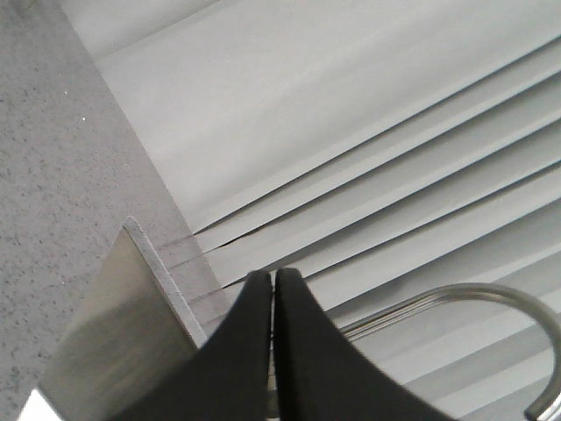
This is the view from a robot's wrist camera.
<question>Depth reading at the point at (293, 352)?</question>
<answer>Maybe 7.4 centimetres.</answer>
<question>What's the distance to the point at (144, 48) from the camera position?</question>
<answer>It's about 55.7 centimetres away.</answer>
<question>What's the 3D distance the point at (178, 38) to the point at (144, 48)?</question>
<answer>Around 4.6 centimetres.</answer>
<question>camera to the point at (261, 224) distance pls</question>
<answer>Estimated at 66.6 centimetres.</answer>
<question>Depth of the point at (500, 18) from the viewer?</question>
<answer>The depth is 61.0 centimetres.</answer>
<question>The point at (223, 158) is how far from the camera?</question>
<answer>It's about 62.5 centimetres away.</answer>
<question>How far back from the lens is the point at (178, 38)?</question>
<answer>About 55.8 centimetres from the camera.</answer>
